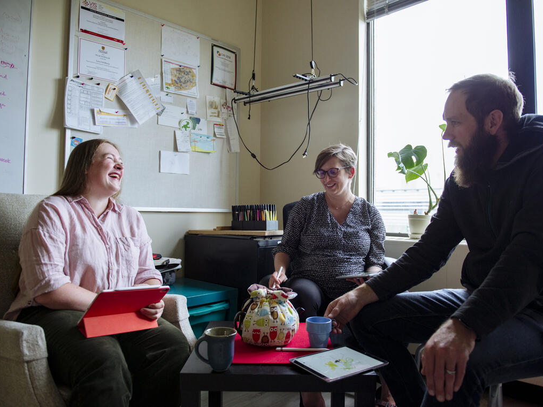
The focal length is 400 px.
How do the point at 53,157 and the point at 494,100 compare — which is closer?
the point at 494,100

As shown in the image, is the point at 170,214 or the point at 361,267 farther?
the point at 170,214

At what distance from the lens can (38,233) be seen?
4.17 ft

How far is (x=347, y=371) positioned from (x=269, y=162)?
7.30 feet

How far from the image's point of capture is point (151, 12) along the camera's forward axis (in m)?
2.42

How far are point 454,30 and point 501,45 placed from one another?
307 millimetres

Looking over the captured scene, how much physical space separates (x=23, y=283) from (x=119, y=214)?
0.40 meters

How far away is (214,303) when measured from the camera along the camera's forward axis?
6.93 ft

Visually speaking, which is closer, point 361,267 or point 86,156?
point 86,156

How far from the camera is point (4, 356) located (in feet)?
3.53

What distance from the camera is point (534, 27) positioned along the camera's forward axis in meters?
1.97

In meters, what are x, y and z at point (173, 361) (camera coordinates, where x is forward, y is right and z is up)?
(1.27, -0.31, -0.50)

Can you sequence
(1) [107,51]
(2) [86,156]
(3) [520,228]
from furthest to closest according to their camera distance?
(1) [107,51]
(2) [86,156]
(3) [520,228]

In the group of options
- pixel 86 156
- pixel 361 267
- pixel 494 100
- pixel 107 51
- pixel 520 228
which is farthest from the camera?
pixel 107 51

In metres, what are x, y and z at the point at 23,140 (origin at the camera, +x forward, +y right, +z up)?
(1.91, -1.18, 0.30)

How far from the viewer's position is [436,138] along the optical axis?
2308 mm

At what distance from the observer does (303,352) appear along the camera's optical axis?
1096mm

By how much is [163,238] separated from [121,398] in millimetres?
1443

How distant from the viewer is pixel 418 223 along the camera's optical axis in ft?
7.13

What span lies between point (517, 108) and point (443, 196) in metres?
0.34

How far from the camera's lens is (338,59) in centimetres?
263

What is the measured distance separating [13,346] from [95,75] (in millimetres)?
1566

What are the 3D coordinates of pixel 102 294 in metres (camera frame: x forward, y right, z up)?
(1.09, -0.46, -0.25)
